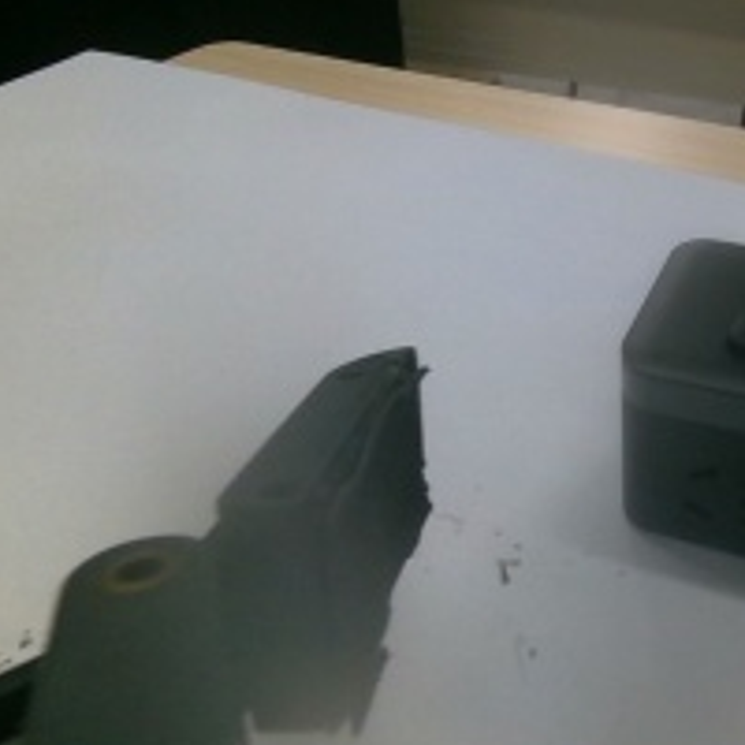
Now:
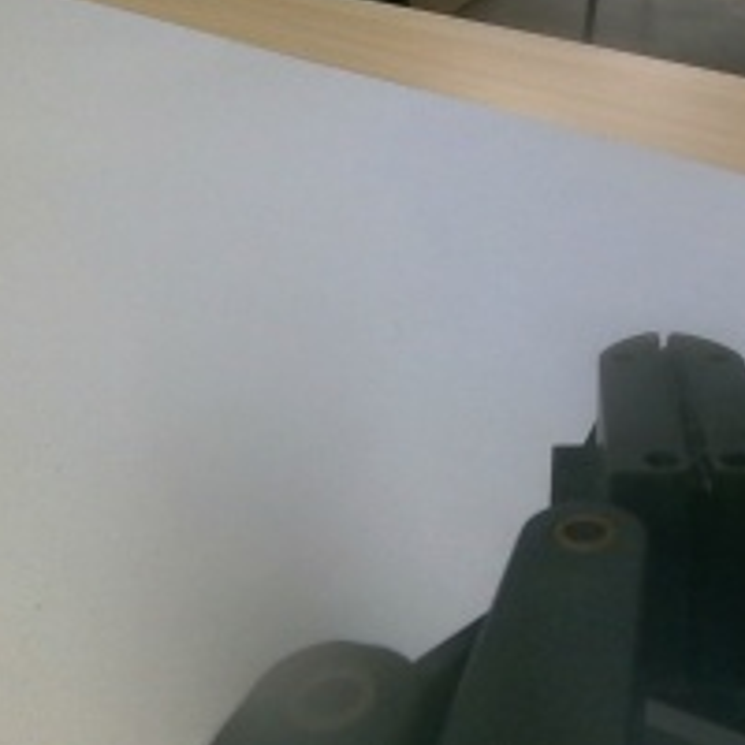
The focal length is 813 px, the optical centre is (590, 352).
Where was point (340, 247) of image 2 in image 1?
[421, 230]
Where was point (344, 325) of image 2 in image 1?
[433, 278]
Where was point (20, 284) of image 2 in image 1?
[163, 256]
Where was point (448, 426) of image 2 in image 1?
[524, 338]
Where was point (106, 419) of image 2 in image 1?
[252, 339]
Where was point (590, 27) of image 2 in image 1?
hidden
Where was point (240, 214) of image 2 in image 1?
[335, 209]
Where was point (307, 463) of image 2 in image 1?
[418, 362]
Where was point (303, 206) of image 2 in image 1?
[387, 204]
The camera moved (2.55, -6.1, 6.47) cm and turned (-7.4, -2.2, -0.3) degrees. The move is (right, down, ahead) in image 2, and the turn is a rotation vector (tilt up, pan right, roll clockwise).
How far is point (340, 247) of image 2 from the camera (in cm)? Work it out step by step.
Same point in image 1: (421, 230)
Lens distortion: small
With the camera's turn undone = (421, 230) rotated by (7.4, 2.2, 0.3) degrees = (450, 120)
Shift in y = 120 - 247 = -127 px
Pixels from centre = 120 - 352 = -232 px
Depth = (focal length × move down - pixels from centre × move ahead) / shift = (813 × (-6.1) - (-232) × 6.47) / (-127) = (-4959.3 - (-1501.04)) / (-127) = -3458.26 / (-127) = 27.2 cm
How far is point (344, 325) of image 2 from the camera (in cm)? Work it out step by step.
Same point in image 1: (433, 278)
Lens distortion: small
With the camera's turn undone = (433, 278) rotated by (7.4, 2.2, 0.3) degrees = (463, 170)
Shift in y = 170 - 325 = -155 px
Pixels from centre = 170 - 352 = -182 px
Depth = (focal length × move down - pixels from centre × move ahead) / shift = (813 × (-6.1) - (-182) × 6.47) / (-155) = (-4959.3 - (-1177.54)) / (-155) = -3781.76 / (-155) = 24.4 cm
